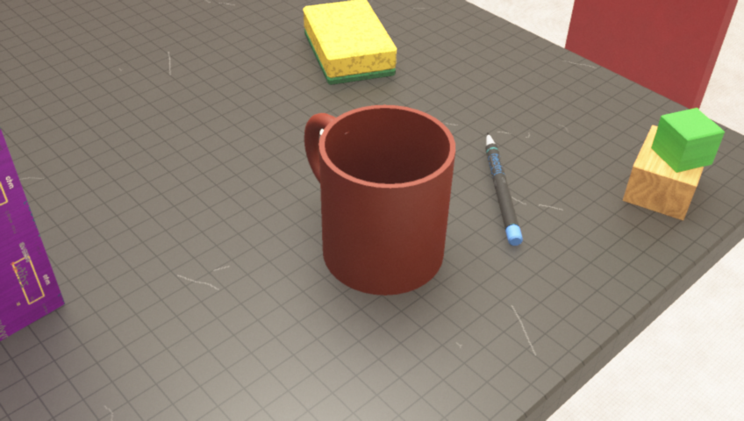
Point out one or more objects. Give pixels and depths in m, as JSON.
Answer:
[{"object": "cube", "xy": [687, 139], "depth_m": 0.486}, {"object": "pen", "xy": [503, 193], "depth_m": 0.520}]

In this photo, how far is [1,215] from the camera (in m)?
0.393

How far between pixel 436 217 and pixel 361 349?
84 mm

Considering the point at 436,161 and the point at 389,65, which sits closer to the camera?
the point at 436,161

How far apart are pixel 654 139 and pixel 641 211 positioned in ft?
0.158

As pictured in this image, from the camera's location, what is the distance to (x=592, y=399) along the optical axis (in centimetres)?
143.2

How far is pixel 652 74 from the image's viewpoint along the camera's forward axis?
6.340 ft

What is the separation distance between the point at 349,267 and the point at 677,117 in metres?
0.234

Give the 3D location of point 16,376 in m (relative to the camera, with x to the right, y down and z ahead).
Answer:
(-0.189, 0.088, 0.415)

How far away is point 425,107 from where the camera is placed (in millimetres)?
609

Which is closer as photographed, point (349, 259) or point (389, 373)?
point (389, 373)

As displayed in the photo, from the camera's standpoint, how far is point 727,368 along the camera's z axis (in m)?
1.489

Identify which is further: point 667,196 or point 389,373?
point 667,196

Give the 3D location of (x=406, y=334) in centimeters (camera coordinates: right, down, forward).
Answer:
(2.0, 7.0, 44.1)

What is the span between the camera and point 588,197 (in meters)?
0.532

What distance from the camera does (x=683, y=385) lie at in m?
1.459

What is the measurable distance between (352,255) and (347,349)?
0.053 metres

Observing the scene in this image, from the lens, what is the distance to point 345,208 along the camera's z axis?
427mm
